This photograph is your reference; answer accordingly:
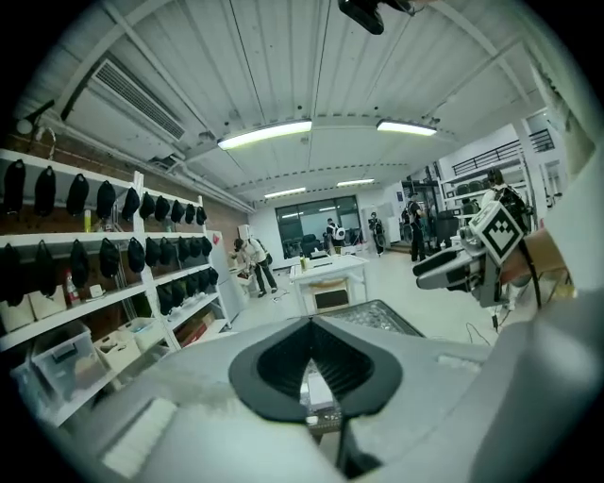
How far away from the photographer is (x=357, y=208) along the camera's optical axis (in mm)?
4503

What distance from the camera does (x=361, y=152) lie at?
9.312 ft

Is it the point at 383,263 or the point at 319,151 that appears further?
the point at 383,263

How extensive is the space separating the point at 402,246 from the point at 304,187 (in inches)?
151.34

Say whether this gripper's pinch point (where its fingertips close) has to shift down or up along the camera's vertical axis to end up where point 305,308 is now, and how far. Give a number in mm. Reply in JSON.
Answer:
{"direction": "down", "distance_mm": 535}

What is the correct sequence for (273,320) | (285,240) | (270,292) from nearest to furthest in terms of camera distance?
(273,320) → (270,292) → (285,240)

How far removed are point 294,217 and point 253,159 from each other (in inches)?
88.82

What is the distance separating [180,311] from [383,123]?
3377 millimetres

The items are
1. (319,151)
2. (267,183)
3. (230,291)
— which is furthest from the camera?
(267,183)

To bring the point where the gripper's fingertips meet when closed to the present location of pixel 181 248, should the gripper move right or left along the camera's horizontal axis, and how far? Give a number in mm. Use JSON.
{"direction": "left", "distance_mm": 1334}

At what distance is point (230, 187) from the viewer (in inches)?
136.47

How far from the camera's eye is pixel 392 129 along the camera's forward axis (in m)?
1.57

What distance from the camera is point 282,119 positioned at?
1.62 m

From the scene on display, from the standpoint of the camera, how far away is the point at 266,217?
178.02 inches

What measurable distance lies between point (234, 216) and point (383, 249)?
5232mm

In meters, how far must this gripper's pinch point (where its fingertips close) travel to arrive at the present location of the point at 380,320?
0.72

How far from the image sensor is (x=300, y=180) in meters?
3.77

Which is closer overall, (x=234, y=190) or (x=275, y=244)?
(x=234, y=190)

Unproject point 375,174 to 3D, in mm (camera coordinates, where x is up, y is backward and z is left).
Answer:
(2332, -3951, -2139)

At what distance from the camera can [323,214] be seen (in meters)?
4.51

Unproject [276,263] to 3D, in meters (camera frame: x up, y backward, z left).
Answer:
(-0.532, -4.673, 1.006)

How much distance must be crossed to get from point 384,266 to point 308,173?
323.8cm

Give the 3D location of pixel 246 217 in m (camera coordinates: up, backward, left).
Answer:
(1.087, -4.804, 2.156)

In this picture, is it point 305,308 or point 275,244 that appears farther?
point 275,244

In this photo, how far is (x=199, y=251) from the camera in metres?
1.50

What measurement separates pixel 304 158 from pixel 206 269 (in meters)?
2.87

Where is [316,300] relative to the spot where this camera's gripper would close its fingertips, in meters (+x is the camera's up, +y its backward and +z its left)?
(-0.492, -1.310, -0.089)
